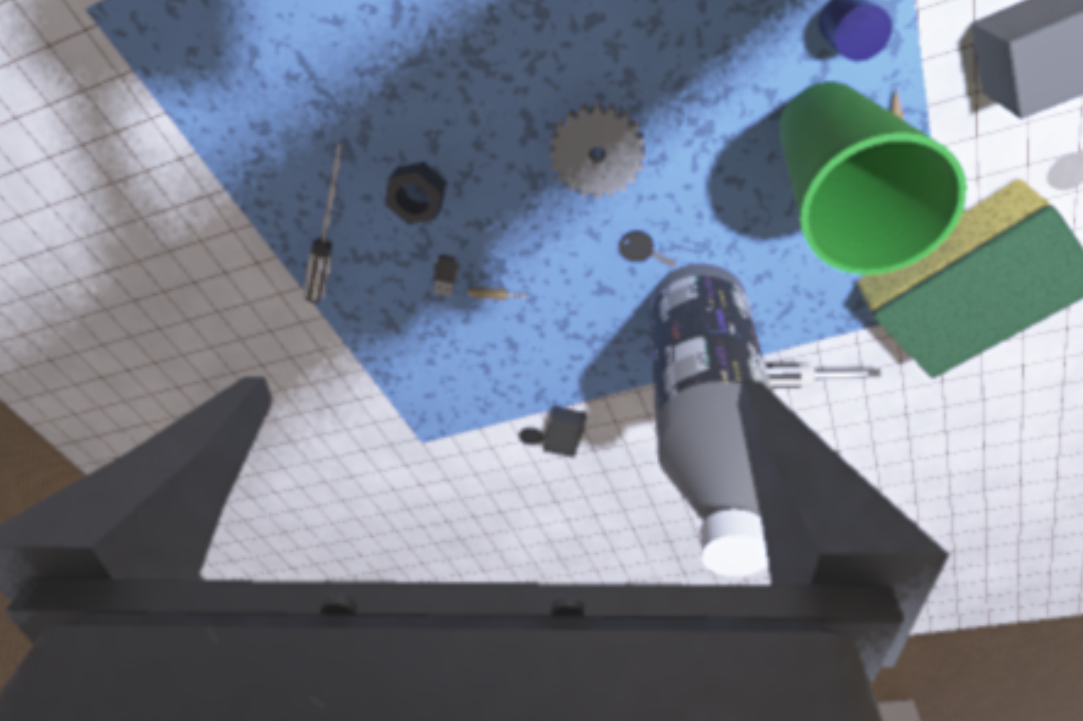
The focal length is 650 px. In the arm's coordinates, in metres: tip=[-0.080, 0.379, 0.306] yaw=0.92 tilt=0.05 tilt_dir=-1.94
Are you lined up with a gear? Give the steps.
Gear: pixel (605, 135)
Spot straight below the gripper: (576, 72)
Error right in the image ≈ 0.017 m
Error up in the image ≈ -0.032 m
Image right, in the arm's axes = (cos(yaw), sin(yaw)) = (cos(0.92), sin(0.92)) = (0.606, 0.796)
Image up, in the arm's axes = (-sin(yaw), cos(yaw)) = (-0.796, 0.606)
Move = error right × image right + error up × image up = 0.017 × (0.606, 0.796) + (-0.032) × (-0.796, 0.606) = (0.036, -0.006) m
New position = tip + move = (-0.080, 0.379) + (0.036, -0.006) = (-0.044, 0.373) m
Length of the move = √(0.036² + (-0.006)²) = 0.036 m
Lined up (within 0.02 m)? 0.036 ≥ 0.02, so no
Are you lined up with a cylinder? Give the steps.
Cylinder: pixel (854, 25)
Spot straight below the gripper: (576, 72)
Error right in the image ≈ 0.135 m
Error up in the image ≈ 0.035 m
Image right, in the arm's axes = (cos(yaw), sin(yaw)) = (cos(0.92), sin(0.92)) = (0.606, 0.796)
Image up, in the arm's axes = (-sin(yaw), cos(yaw)) = (-0.796, 0.606)
Move = error right × image right + error up × image up = 0.135 × (0.606, 0.796) + 0.035 × (-0.796, 0.606) = (0.054, 0.129) m
New position = tip + move = (-0.080, 0.379) + (0.054, 0.129) = (-0.026, 0.508) m
Length of the move = √(0.054² + 0.129²) = 0.140 m
Lined up (within 0.02 m)? 0.140 ≥ 0.02, so no
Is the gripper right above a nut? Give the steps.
Nut: pixel (409, 204)
Spot straight below the gripper: (576, 72)
Error right in the image ≈ -0.105 m
Error up in the image ≈ -0.082 m
Image right, in the arm's axes = (cos(yaw), sin(yaw)) = (cos(0.92), sin(0.92)) = (0.606, 0.796)
Image up, in the arm's axes = (-sin(yaw), cos(yaw)) = (-0.796, 0.606)
Move = error right × image right + error up × image up = -0.105 × (0.606, 0.796) + (-0.082) × (-0.796, 0.606) = (0.002, -0.133) m
New position = tip + move = (-0.080, 0.379) + (0.002, -0.133) = (-0.078, 0.246) m
Length of the move = √(0.002² + (-0.133)²) = 0.133 m
Lined up (within 0.02 m)? 0.133 ≥ 0.02, so no
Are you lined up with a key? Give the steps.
Key: pixel (641, 248)
Spot straight below the gripper: (576, 72)
Error right in the image ≈ 0.042 m
Error up in the image ≈ -0.110 m
Image right, in the arm's axes = (cos(yaw), sin(yaw)) = (cos(0.92), sin(0.92)) = (0.606, 0.796)
Image up, in the arm's axes = (-sin(yaw), cos(yaw)) = (-0.796, 0.606)
Move = error right × image right + error up × image up = 0.042 × (0.606, 0.796) + (-0.110) × (-0.796, 0.606) = (0.113, -0.033) m
New position = tip + move = (-0.080, 0.379) + (0.113, -0.033) = (0.033, 0.346) m
Length of the move = √(0.113² + (-0.033)²) = 0.118 m
Lined up (within 0.02 m)? 0.118 ≥ 0.02, so no
